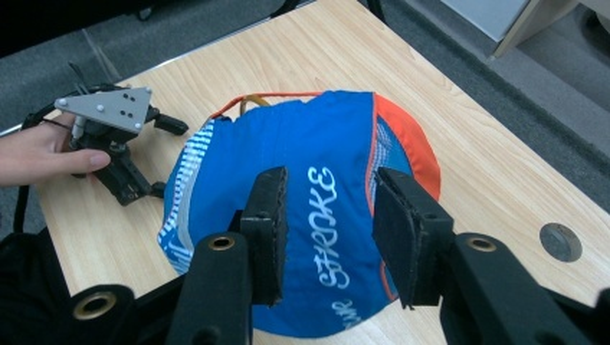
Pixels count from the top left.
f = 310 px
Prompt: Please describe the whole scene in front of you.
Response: A blue fabric bag with orange trim and white lettering lies on a light wood-look table. At the left, a hand is holding a small black and grey mechanical device. My black gripper jaws are in the foreground, and grey flooring is visible beyond the table.

Prompt: Estimate the true distance between the spot at pixel (180, 32) and the spot at pixel (445, 20).
Response: About 127.1 centimetres apart.

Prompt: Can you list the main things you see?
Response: Fabric bag, table, hand, small black-and-grey device, gripper jaws

Prompt: Tell me the distance from the camera to the spot at pixel (171, 295).
Response: Looks like 6.4 centimetres.

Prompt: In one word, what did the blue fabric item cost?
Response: Unknown

Prompt: Which is nearer in depth, the spot at pixel (392, 229) or the point at (324, 216)?
Response: Should be the spot at pixel (392, 229).

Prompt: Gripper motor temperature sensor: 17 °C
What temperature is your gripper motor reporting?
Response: 17 °C

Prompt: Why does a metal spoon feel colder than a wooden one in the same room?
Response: Metal conducts heat away from your skin faster than wood does.

